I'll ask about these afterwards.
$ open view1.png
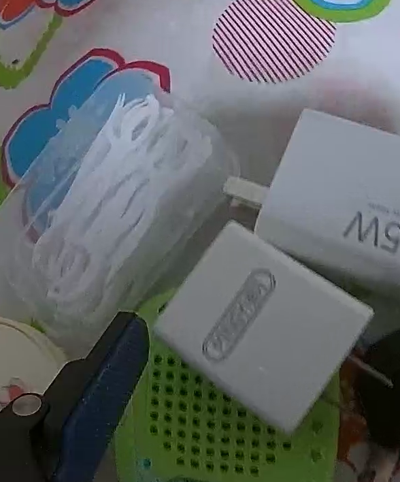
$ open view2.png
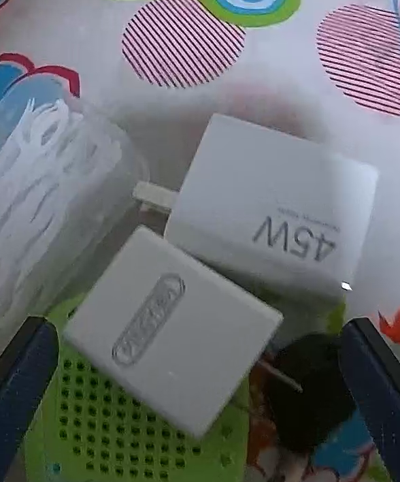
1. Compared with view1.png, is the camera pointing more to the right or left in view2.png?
right
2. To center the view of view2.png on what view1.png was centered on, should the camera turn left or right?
left
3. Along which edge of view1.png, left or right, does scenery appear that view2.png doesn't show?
left
